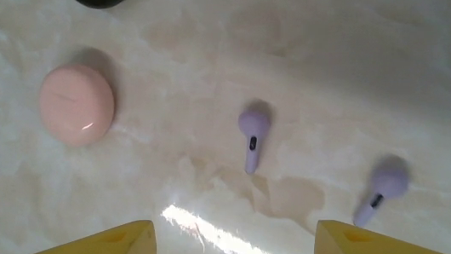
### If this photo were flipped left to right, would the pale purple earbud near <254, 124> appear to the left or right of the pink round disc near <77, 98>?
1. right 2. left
2

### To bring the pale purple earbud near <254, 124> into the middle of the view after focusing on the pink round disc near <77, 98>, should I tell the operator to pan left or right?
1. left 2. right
2

